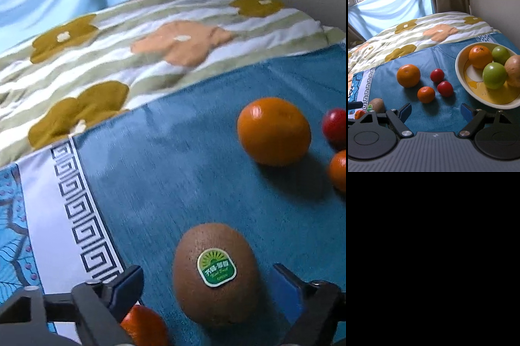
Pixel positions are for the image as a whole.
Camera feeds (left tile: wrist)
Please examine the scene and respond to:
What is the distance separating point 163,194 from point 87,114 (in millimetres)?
453

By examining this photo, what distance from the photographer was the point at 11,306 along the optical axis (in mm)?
79

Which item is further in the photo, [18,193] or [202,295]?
[18,193]

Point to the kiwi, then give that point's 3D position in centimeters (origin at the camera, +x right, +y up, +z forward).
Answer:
(215, 273), at (2.1, -5.1, 13.6)

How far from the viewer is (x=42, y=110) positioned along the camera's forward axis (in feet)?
2.133

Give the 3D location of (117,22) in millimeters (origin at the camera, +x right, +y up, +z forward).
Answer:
(-206, 537, 891)

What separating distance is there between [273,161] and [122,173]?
0.122m

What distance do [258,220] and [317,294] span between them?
110mm

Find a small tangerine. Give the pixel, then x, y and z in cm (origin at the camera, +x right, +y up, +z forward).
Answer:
(144,328), at (-1.7, -8.1, 13.3)

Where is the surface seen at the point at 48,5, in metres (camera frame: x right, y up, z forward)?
(-0.630, 0.830, 1.109)

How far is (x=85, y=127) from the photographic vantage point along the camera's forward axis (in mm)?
580

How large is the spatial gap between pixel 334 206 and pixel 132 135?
18.5 cm

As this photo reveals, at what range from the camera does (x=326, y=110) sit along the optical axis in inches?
10.04

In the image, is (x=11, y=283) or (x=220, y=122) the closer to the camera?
(x=11, y=283)

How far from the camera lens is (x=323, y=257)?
16.6 centimetres

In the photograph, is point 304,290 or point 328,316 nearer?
point 328,316

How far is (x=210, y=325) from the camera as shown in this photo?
0.444ft

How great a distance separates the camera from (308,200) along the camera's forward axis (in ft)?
0.640

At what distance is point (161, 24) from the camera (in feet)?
2.737
